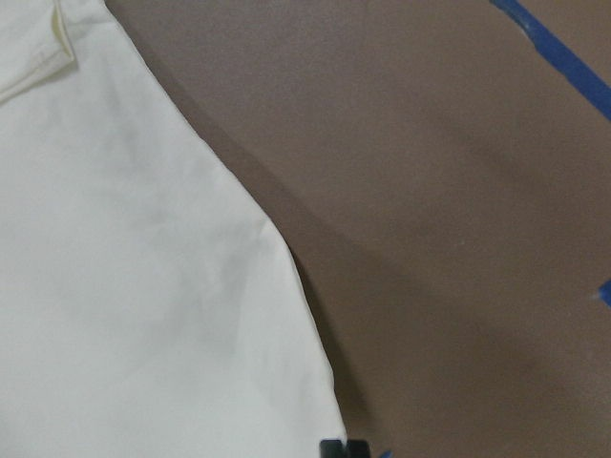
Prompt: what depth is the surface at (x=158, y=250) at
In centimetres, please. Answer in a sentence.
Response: The camera sees the surface at (x=158, y=250) at a depth of 23.9 cm.

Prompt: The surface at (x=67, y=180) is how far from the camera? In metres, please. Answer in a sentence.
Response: The distance from the camera to the surface at (x=67, y=180) is 0.253 m.

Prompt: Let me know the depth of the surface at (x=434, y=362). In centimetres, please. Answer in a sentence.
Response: Relative to the camera, the surface at (x=434, y=362) sits at a depth of 20.6 cm.

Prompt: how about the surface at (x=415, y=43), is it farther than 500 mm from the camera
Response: no

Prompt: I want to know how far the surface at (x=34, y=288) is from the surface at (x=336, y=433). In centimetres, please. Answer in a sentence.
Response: A string stretched from the surface at (x=34, y=288) to the surface at (x=336, y=433) would measure 18.8 cm.

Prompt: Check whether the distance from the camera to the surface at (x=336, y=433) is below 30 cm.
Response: yes

